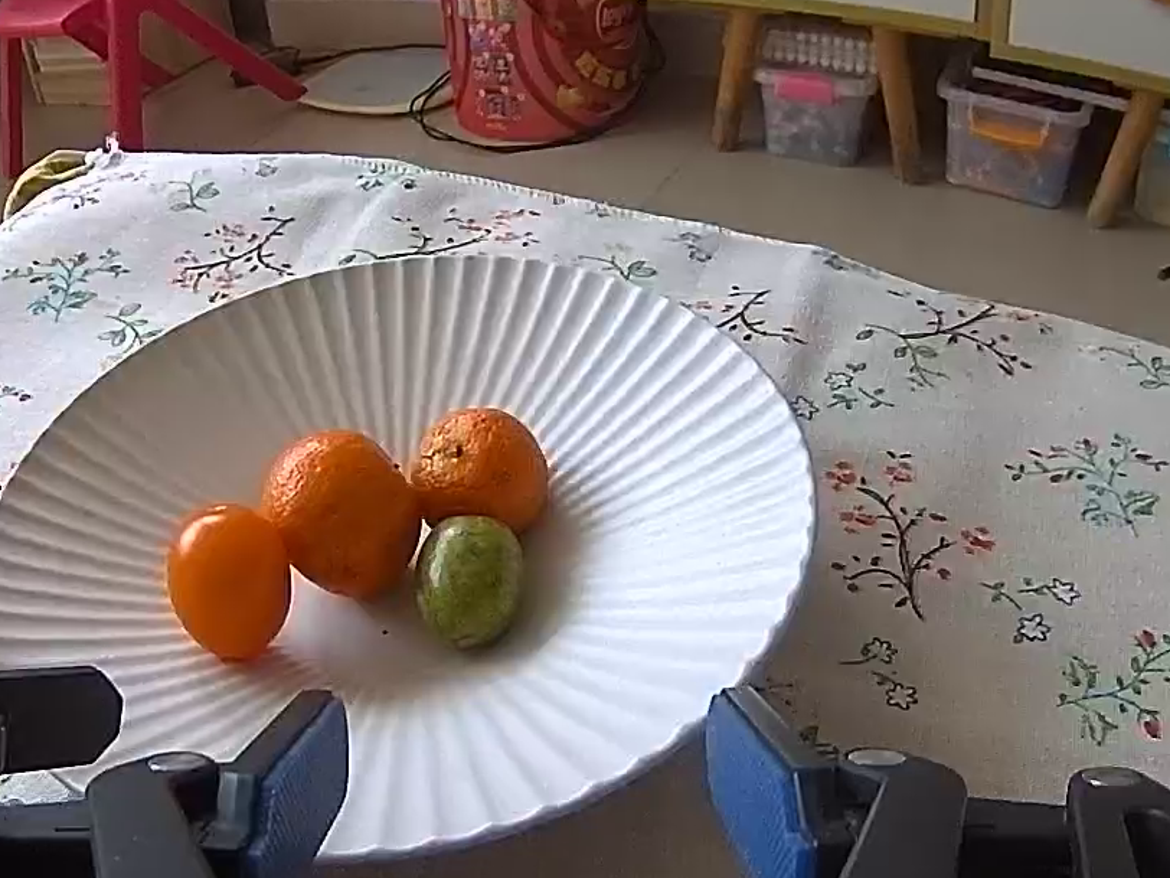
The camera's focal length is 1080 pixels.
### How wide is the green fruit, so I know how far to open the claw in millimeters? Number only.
25

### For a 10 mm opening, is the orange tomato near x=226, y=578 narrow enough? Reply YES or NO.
NO

